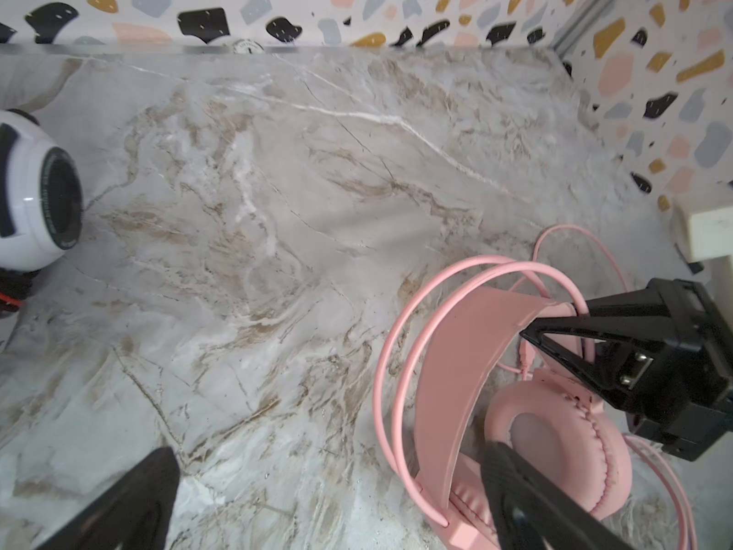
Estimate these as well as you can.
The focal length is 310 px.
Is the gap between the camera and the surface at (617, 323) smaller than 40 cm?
Yes
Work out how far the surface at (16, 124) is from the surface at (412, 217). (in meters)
About 0.343 m
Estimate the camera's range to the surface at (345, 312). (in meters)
About 0.308 m
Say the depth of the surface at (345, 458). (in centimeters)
About 26.2 cm
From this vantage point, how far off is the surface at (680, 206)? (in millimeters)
About 604 mm
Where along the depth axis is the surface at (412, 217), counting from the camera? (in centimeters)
About 38.2 cm
